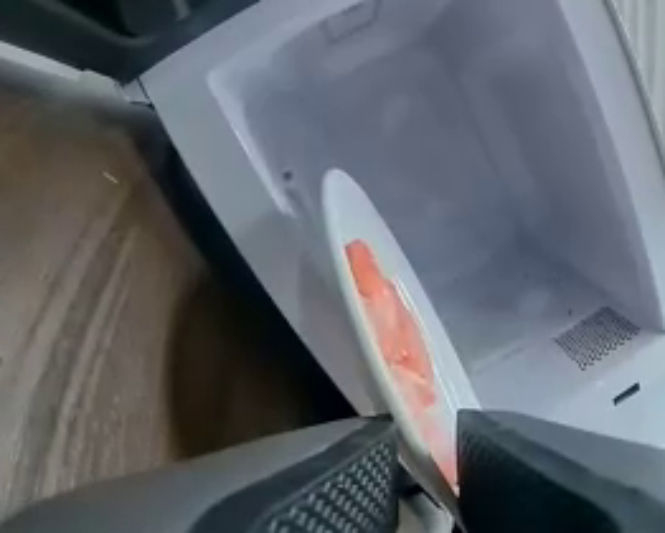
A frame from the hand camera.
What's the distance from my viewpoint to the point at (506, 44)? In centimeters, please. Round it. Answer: 22 centimeters.
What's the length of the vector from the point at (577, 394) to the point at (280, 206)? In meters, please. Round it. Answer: 0.22 meters.
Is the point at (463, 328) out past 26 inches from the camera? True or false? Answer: False.
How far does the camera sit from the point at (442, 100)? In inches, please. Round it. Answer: 15 inches.
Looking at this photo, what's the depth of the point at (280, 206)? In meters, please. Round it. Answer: 0.19 meters.
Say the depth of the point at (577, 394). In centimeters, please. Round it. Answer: 22 centimeters.
